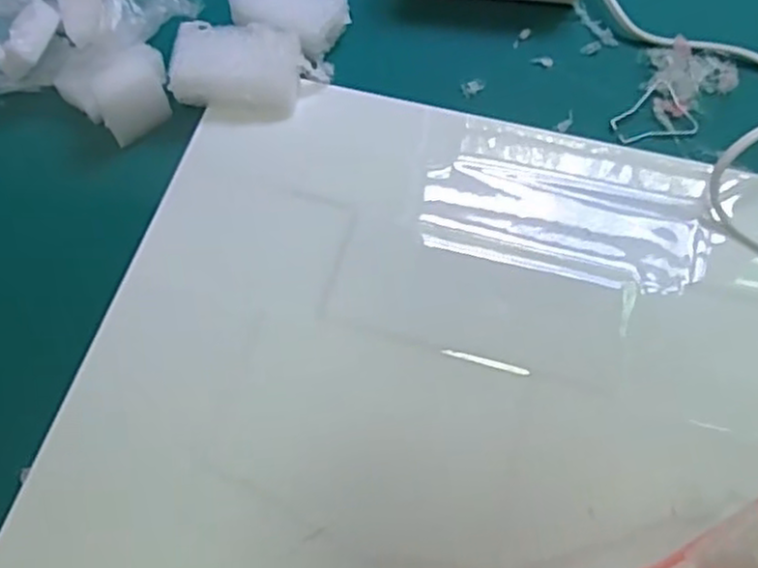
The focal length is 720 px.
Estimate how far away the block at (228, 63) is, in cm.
36.0
